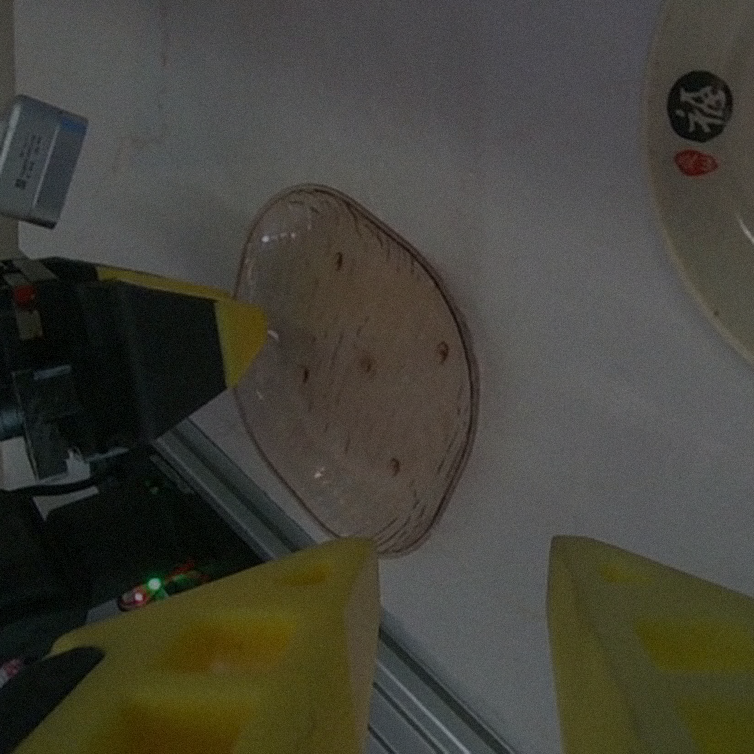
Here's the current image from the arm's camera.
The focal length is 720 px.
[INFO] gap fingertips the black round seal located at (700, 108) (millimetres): 142
